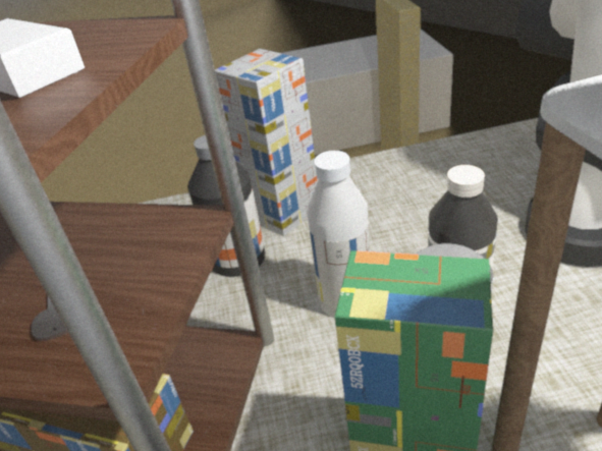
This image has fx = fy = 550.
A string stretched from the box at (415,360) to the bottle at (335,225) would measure 0.170 metres.
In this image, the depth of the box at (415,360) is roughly 0.337 metres.
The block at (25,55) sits 0.263 metres from the camera.
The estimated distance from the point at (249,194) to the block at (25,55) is 0.329 metres.
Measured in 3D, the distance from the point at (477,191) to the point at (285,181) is 0.243 metres.
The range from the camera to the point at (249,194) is 0.579 metres.
